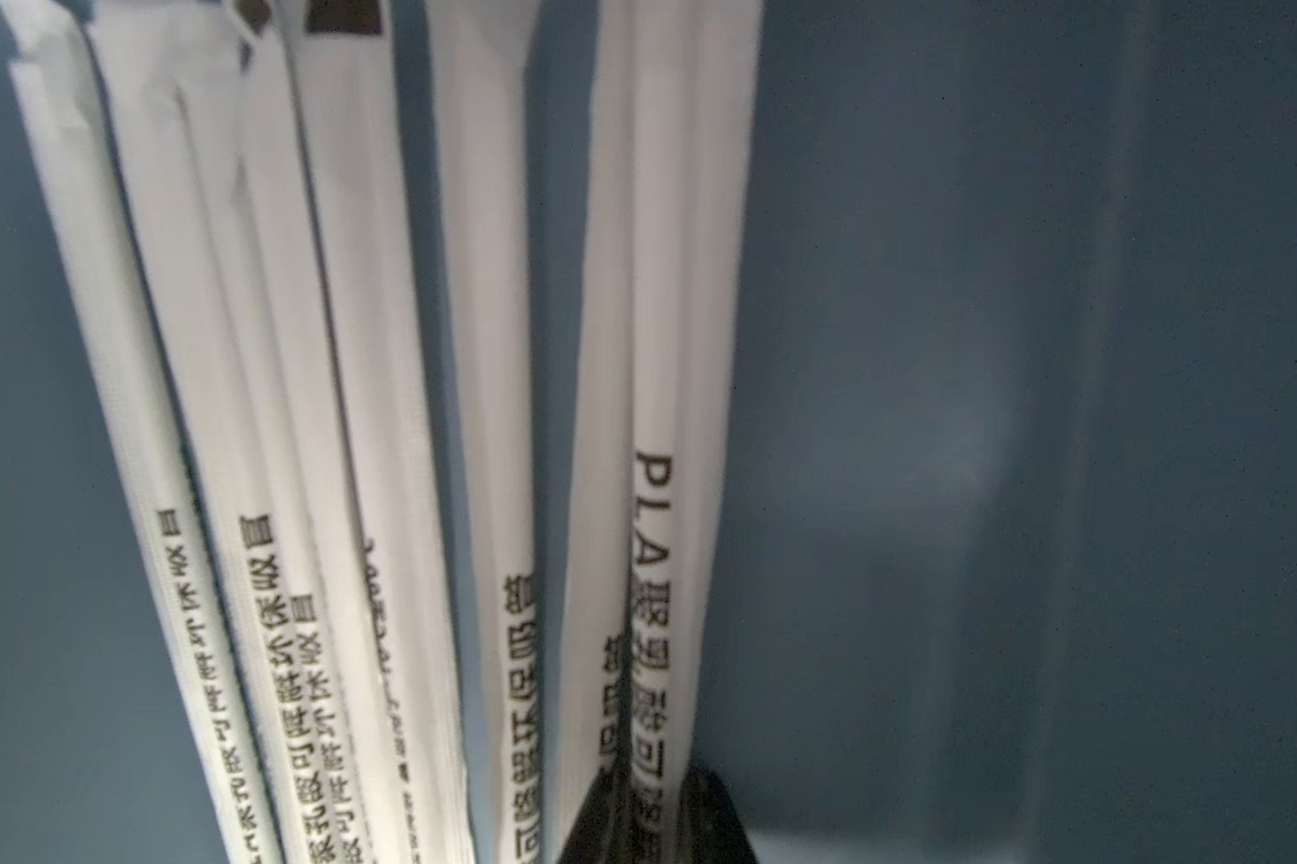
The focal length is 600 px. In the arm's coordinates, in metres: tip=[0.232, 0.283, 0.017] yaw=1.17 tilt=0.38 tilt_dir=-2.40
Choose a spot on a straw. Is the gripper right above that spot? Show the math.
Straw: pixel (676, 295)
Spot straight below the gripper: (679, 800)
Offset right in the picture ≈ 0.000 m
Offset up in the picture ≈ 0.074 m
Picture right, in the arm's axes = (cos(yaw), sin(yaw)) = (cos(1.17), sin(1.17)) = (0.390, 0.921)
Picture up, in the arm's axes = (-sin(yaw), cos(yaw)) = (-0.921, 0.390)
Move = offset right × picture right + offset up × picture up = 0.000 × (0.390, 0.921) + 0.074 × (-0.921, 0.390) = (-0.068, 0.029) m
Target = tip + move = (0.232, 0.283) + (-0.068, 0.029) = (0.164, 0.312) m
Distance to move = √((-0.068)² + 0.029²) = 0.074 m
Lined up (within 0.02 m)? 0.074 ≥ 0.02, so no
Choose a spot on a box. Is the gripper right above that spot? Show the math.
Box: pixel (1138, 387)
Spot straight below the gripper: (679, 800)
Offset right in the picture ≈ 0.050 m
Offset up in the picture ≈ 0.066 m
Picture right, in the arm's axes = (cos(yaw), sin(yaw)) = (cos(1.17), sin(1.17)) = (0.390, 0.921)
Picture up, in the arm's axes = (-sin(yaw), cos(yaw)) = (-0.921, 0.390)
Move = offset right × picture right + offset up × picture up = 0.050 × (0.390, 0.921) + 0.066 × (-0.921, 0.390) = (-0.041, 0.072) m
Target = tip + move = (0.232, 0.283) + (-0.041, 0.072) = (0.191, 0.355) m
Distance to move = √((-0.041)² + 0.072²) = 0.083 m
Lined up (within 0.02 m)? 0.083 ≥ 0.02, so no
